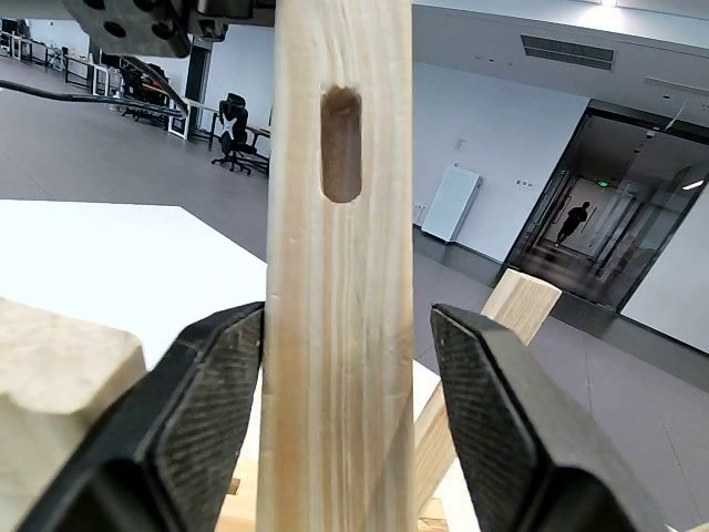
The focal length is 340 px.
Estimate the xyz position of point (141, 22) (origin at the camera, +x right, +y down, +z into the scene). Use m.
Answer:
(-0.078, -0.097, 0.123)

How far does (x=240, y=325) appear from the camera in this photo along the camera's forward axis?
0.08m

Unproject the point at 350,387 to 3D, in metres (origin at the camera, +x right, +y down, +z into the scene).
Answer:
(0.000, 0.028, 0.093)

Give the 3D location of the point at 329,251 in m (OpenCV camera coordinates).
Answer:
(-0.007, -0.010, 0.096)

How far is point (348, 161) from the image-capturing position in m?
0.10

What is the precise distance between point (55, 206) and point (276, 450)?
2.244 ft

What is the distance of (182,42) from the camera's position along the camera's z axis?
137mm

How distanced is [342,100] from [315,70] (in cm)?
1.1

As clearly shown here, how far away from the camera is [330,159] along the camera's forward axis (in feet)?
0.34

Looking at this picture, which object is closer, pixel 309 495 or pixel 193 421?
pixel 193 421

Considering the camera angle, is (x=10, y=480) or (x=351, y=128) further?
(x=351, y=128)

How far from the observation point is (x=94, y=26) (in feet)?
0.41

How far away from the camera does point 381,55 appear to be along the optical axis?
0.10 m

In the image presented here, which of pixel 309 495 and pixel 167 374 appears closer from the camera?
pixel 167 374

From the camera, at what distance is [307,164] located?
0.318ft

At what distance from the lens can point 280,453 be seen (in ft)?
0.29

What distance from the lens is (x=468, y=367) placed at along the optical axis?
7.9cm

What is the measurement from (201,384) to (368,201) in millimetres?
64

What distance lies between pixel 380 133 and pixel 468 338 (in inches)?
2.50

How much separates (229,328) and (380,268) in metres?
0.04
